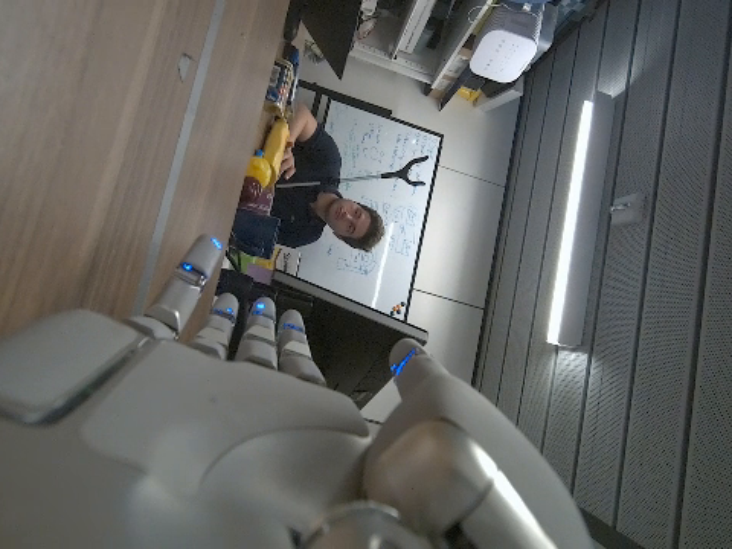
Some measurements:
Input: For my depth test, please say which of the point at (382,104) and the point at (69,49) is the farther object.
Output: the point at (382,104)
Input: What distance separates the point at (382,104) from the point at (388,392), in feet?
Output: 6.3 feet
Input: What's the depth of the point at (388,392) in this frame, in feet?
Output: 7.6 feet
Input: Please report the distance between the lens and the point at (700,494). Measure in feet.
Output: 4.0 feet
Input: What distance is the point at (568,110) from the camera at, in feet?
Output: 7.7 feet
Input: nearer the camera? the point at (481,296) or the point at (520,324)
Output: the point at (520,324)
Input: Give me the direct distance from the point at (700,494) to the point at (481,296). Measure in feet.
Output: 4.9 feet
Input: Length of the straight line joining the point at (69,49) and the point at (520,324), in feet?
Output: 7.8 feet
